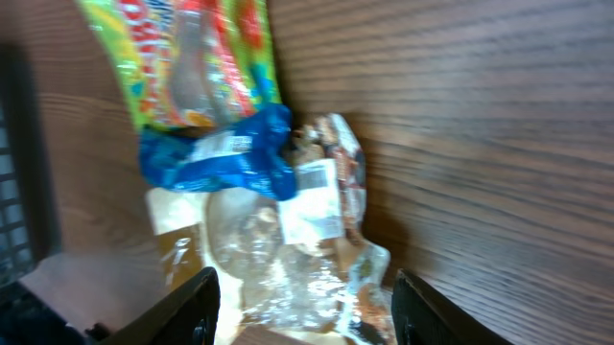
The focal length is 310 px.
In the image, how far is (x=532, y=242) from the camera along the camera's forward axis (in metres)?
0.162

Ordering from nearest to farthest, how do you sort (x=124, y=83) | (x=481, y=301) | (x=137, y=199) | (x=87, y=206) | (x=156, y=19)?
(x=481, y=301) → (x=156, y=19) → (x=124, y=83) → (x=137, y=199) → (x=87, y=206)

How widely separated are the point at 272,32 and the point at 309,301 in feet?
0.600

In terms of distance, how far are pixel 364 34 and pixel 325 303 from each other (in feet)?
0.542

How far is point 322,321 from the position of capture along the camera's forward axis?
0.197m

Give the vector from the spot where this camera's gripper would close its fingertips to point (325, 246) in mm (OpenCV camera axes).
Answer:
(13, 11, 95)

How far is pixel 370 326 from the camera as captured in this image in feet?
0.594

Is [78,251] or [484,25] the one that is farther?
[78,251]

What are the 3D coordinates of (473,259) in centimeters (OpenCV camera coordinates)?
(9.8, 5.1, 17.9)

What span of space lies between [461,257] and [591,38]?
0.403 ft

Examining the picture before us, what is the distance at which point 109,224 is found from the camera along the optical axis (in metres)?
0.403

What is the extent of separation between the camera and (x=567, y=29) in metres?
0.138

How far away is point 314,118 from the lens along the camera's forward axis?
213mm

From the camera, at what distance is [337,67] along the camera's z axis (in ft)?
0.647

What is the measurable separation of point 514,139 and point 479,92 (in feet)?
0.097

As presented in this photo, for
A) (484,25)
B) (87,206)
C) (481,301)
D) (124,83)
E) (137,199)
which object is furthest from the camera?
(87,206)

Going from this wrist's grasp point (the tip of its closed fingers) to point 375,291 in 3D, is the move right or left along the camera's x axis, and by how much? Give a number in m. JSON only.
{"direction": "right", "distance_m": 0.042}

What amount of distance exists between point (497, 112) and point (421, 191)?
5.8 cm

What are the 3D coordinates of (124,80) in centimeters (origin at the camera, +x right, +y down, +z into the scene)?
(-16.4, -8.2, 28.1)

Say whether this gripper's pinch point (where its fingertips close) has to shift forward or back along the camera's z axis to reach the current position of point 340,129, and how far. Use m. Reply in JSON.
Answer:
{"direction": "forward", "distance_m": 0.085}

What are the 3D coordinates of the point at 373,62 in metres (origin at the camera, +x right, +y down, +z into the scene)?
(0.041, -0.064, 0.185)

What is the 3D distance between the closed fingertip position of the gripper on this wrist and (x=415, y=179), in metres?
0.118

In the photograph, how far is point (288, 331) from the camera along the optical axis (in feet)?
0.714

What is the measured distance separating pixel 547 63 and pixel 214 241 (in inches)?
9.49

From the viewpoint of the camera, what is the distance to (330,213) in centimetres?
18.8

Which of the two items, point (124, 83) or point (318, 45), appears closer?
point (318, 45)
